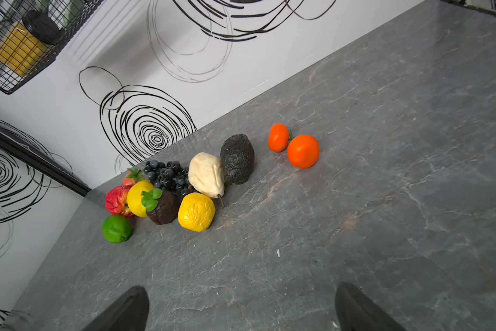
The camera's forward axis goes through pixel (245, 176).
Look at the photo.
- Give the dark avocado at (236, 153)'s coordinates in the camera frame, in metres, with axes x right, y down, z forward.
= -0.007, -0.038, 0.320
